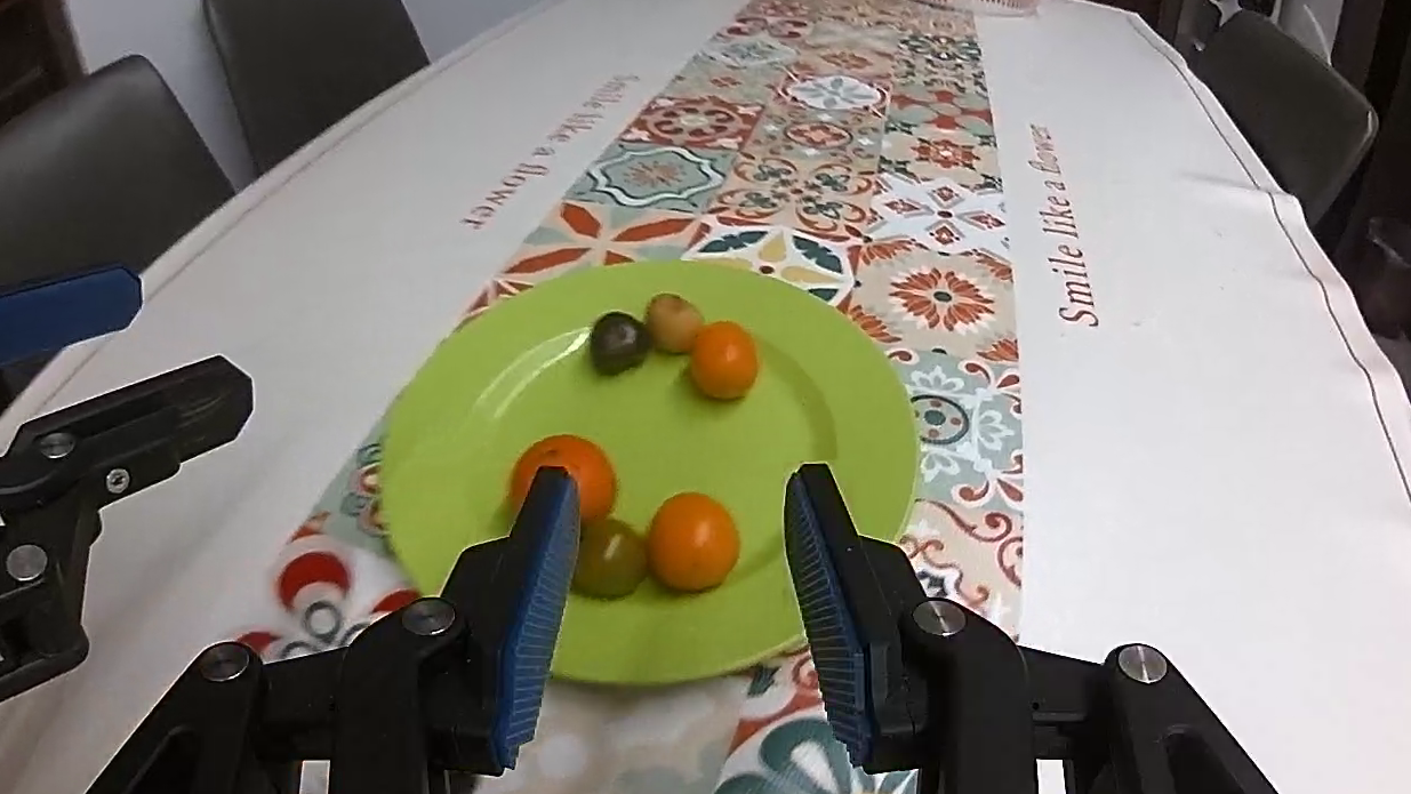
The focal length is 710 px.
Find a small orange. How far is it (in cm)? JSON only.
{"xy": [726, 358], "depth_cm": 29.6}
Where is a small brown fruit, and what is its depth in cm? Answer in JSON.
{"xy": [674, 320], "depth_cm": 31.9}
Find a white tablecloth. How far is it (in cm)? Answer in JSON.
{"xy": [1185, 310], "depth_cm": 34.6}
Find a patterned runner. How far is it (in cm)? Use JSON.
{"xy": [854, 126], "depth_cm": 53.7}
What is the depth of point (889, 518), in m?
0.237
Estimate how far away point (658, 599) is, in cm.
22.7
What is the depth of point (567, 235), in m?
0.430
